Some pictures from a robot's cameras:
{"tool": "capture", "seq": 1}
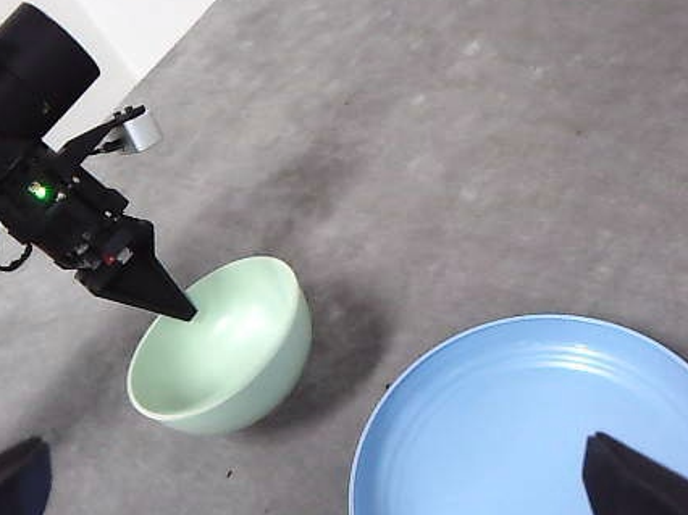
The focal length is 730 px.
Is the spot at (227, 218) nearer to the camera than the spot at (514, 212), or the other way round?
the spot at (514, 212)

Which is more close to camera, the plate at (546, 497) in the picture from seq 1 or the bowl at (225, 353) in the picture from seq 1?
the plate

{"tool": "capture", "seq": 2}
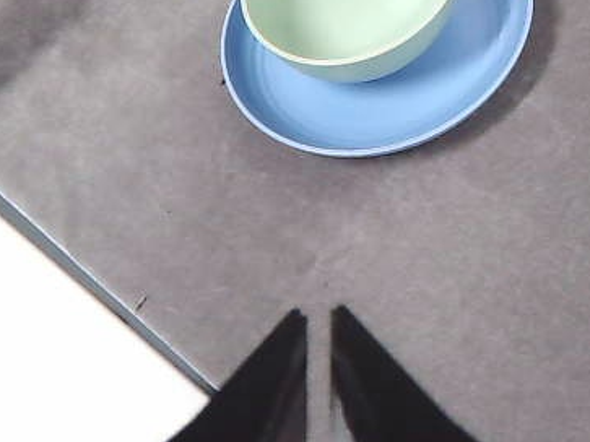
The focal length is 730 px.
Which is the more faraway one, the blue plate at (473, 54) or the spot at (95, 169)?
the spot at (95, 169)

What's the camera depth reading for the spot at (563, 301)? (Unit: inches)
15 inches

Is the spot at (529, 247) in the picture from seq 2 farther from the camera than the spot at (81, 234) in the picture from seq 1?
nope

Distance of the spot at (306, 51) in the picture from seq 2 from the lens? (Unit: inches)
18 inches

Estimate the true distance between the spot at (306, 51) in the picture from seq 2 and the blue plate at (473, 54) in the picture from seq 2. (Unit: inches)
4 inches

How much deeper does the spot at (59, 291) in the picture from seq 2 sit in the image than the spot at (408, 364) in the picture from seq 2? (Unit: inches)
3 inches

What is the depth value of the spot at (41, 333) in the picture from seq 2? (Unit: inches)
18 inches

